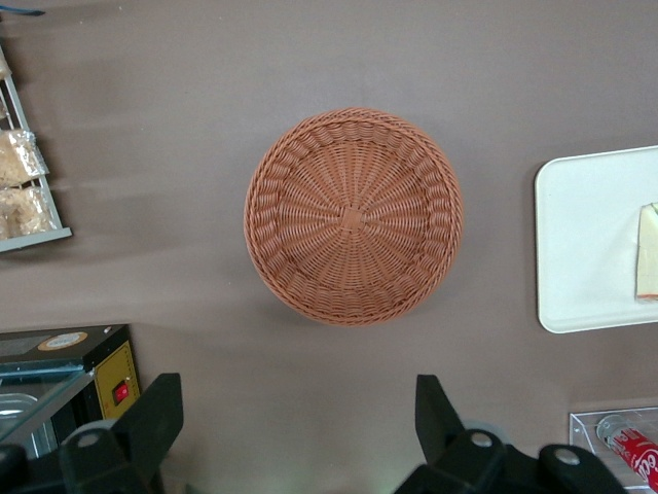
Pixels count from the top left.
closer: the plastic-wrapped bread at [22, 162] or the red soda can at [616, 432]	plastic-wrapped bread
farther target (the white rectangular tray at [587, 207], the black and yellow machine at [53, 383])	white rectangular tray
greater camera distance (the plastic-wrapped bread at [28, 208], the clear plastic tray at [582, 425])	clear plastic tray
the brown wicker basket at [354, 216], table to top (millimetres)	60
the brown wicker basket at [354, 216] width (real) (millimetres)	289
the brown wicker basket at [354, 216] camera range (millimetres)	576
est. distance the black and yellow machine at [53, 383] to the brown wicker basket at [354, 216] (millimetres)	446
